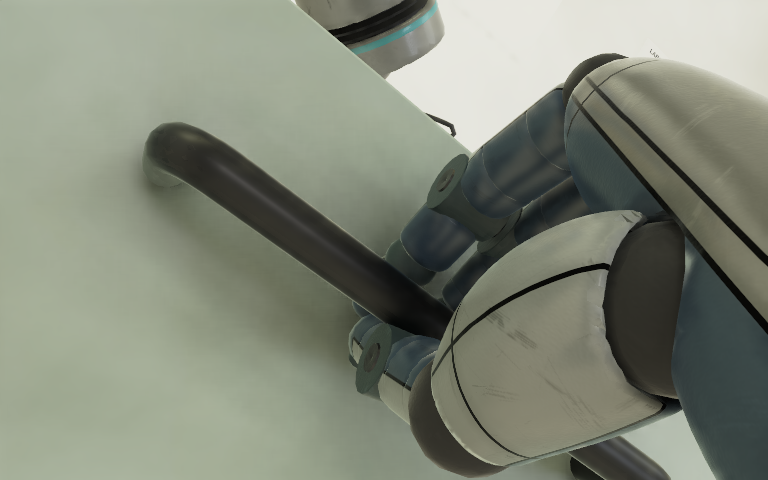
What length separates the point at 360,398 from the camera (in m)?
0.19

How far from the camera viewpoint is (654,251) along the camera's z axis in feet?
0.26

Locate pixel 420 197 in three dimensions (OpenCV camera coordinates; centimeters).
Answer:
(1.1, -1.3, 20.1)

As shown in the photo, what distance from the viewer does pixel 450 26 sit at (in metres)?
1.46

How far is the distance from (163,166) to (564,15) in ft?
5.19

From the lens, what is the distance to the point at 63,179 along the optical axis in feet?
0.54

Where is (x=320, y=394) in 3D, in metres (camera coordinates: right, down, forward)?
(-0.018, 0.043, 0.187)

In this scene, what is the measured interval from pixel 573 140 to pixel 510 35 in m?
1.49

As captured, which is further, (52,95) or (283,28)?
(283,28)

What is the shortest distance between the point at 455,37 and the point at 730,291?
57.75 inches

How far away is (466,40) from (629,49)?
1.477ft

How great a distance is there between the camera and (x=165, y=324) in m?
0.17

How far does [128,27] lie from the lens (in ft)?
0.56

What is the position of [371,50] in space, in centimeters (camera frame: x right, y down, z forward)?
(-0.7, -10.8, 38.1)

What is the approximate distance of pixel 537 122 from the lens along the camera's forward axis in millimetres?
134

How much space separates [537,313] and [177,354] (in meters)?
0.12

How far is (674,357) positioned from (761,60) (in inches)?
80.40

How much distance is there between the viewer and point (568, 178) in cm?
15.2

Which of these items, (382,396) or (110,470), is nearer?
(382,396)

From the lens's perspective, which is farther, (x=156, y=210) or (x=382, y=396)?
(x=156, y=210)

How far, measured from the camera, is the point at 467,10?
1.47 meters

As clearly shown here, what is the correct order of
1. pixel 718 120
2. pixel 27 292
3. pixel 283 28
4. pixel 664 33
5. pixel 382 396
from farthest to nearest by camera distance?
pixel 664 33 > pixel 283 28 > pixel 27 292 > pixel 382 396 > pixel 718 120

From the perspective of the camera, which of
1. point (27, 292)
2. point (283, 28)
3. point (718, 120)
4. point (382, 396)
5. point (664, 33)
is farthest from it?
point (664, 33)
